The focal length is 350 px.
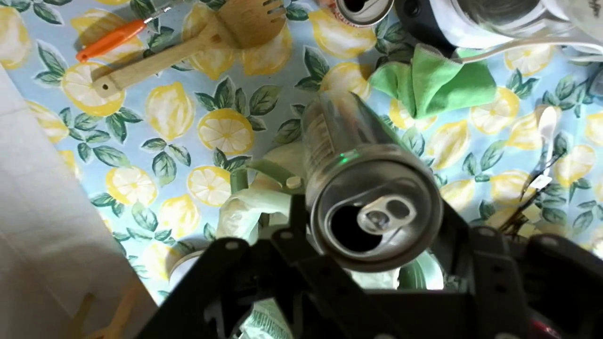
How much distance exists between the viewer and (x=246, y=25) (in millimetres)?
443

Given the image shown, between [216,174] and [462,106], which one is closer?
[462,106]

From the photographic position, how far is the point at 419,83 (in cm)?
44.8

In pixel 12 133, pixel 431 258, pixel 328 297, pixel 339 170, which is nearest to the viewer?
pixel 328 297

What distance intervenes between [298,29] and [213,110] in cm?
16.5

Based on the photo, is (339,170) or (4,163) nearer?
(339,170)

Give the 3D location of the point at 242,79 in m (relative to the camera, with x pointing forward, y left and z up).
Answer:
(0.482, 0.086, 0.129)

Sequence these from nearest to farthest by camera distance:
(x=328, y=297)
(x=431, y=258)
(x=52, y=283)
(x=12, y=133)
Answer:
(x=328, y=297) → (x=431, y=258) → (x=12, y=133) → (x=52, y=283)

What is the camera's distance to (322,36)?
45.7 cm

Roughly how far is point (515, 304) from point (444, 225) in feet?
0.203

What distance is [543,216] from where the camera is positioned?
623mm

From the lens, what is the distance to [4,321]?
1254 mm

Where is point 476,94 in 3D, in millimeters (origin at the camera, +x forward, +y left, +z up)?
(481, -240, 108)

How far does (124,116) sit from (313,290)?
498 mm

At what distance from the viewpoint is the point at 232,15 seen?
43.7cm

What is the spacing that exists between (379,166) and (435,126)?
0.426 m

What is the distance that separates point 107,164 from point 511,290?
1.867 feet

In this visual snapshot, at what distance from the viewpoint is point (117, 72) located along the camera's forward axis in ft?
1.510

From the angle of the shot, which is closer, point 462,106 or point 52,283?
point 462,106

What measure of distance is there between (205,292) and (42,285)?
1.824 metres

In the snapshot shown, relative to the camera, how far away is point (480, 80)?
1.548 ft

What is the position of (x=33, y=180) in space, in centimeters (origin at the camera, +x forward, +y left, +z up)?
(131.8, 103.3, -3.2)

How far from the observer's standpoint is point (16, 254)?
143.7cm
